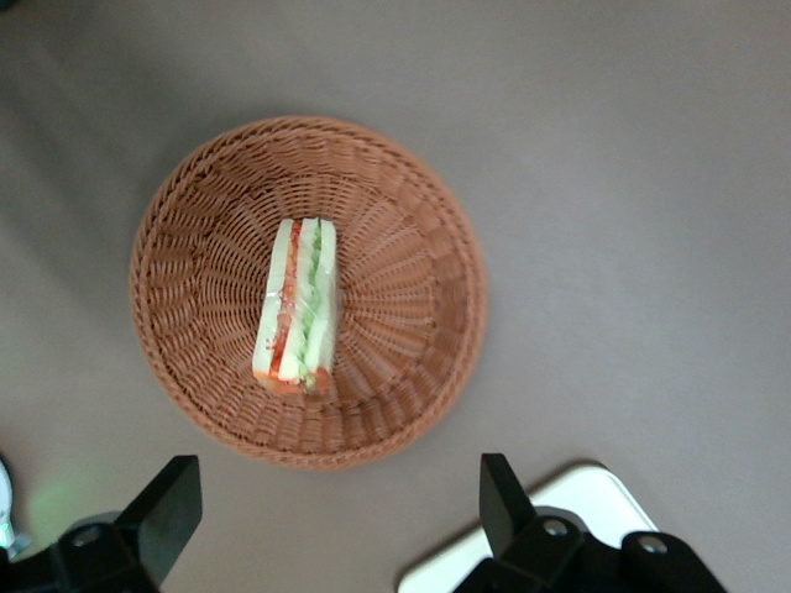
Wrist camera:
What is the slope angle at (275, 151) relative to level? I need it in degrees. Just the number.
59

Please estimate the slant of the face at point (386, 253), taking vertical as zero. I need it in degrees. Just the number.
85

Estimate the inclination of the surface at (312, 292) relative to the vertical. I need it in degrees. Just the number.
40

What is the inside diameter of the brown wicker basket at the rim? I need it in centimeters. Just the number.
27.3

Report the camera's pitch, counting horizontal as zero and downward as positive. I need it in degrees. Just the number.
78

